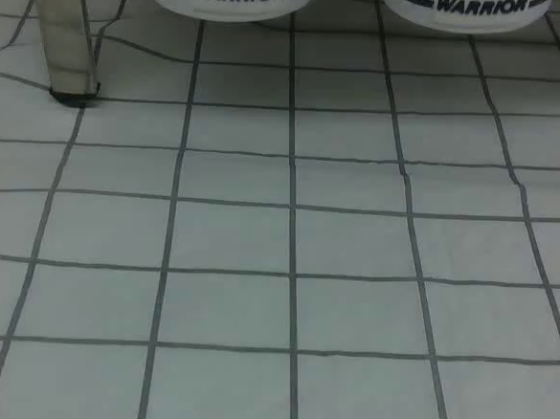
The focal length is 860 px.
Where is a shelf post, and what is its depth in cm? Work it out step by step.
Pixel: (69, 51)
Endpoints: (42, 47), (92, 39)
Span in pixels = sqrt((92 - 42)^2 + (47 - 39)^2) = 51 px
True span: about 2.2 cm
Depth = focal length * true span / span in pixels = 860 * 2.2 / 51 = 37.1 cm
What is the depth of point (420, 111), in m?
0.409
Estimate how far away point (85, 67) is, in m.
0.386
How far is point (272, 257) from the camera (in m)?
0.330
